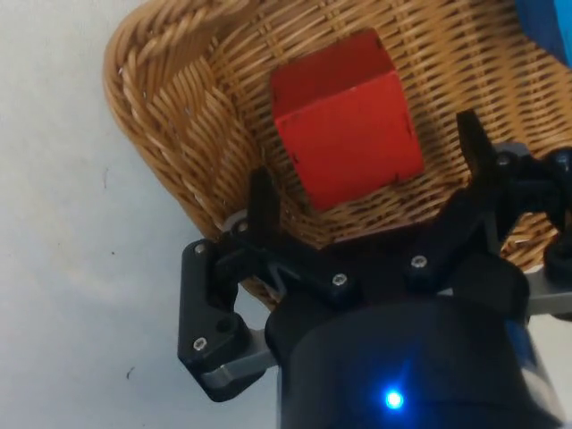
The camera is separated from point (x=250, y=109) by 10.4 in.
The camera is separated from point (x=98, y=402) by 16.9 in.
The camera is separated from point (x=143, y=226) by 12.7 in.
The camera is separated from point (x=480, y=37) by 9.8 in.
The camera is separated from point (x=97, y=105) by 10.8 in.
